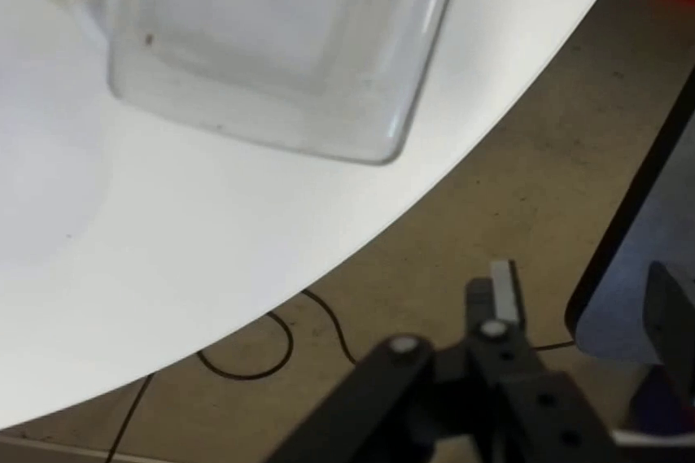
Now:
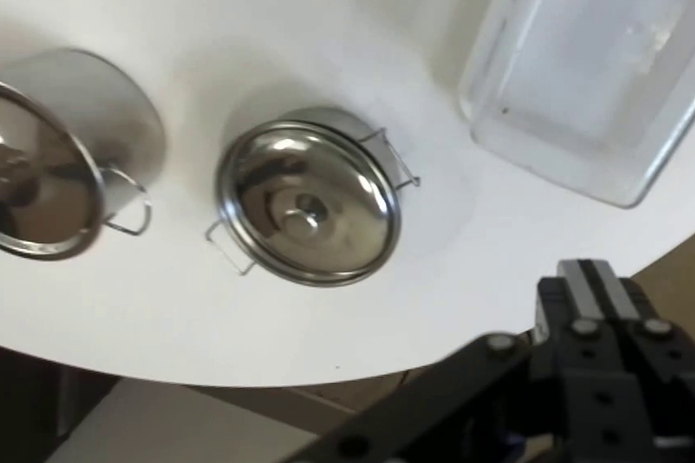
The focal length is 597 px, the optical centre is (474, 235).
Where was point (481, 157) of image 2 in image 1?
[121, 102]
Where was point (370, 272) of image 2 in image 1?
out of view
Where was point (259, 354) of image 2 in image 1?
out of view
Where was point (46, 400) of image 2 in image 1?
out of view
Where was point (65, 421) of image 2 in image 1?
out of view
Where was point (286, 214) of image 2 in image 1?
out of view
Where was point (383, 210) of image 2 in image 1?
out of view
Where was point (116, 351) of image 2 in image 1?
out of view
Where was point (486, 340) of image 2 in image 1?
on the gripper
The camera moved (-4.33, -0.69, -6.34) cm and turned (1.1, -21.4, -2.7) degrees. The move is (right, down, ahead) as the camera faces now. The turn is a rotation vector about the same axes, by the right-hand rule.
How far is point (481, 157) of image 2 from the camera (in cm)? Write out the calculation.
Same point in image 1: (121, 102)
Lens distortion: small
With the camera's turn undone = (121, 102) rotated by (-1.1, 21.4, 2.7) degrees = (383, 121)
Parallax in x = 383 - 481 = -98 px
Pixels from centre = 383 - 474 = -91 px
Depth = (focal length · move right - pixels from centre · move ahead) / parallax = (597 · (-4.33) - (-91) · (-6.34)) / (-98) = (-2585.01 - 576.94) / (-98) = -3161.95 / (-98) = 32.3 cm
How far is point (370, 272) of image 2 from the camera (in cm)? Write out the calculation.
Same point in image 1: out of view, so can't triangulate
Depth ≈ 31.5 cm
